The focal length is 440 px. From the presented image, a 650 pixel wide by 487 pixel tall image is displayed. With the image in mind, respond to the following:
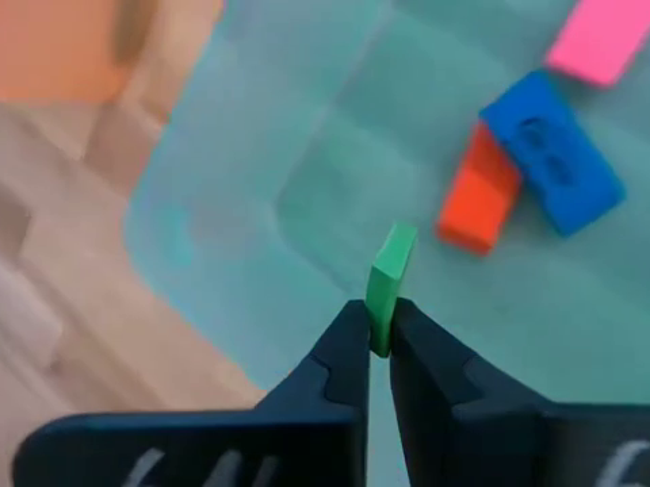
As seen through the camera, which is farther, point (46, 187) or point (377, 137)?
point (46, 187)

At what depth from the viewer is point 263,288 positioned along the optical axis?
7.74 inches

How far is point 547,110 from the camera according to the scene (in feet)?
0.42

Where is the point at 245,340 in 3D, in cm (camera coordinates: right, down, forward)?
(-3.6, 4.5, 20.4)

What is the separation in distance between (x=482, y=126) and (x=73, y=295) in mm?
229

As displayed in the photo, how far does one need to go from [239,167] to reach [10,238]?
0.17 metres

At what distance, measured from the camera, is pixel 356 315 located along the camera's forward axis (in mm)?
95

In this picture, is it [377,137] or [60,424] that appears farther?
[377,137]

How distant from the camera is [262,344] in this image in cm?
20.0

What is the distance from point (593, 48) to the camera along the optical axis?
129mm

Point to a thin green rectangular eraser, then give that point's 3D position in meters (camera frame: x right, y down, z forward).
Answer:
[389, 287], at (0.014, 0.009, 0.094)

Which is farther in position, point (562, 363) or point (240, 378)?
point (240, 378)

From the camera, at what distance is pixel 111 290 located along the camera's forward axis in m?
0.24

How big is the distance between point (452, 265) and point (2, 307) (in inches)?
10.80

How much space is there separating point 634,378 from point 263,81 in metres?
0.18

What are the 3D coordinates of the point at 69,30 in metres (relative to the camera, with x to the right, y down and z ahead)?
(-0.115, -0.096, 0.201)

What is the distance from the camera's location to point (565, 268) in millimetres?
146

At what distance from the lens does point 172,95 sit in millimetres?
206
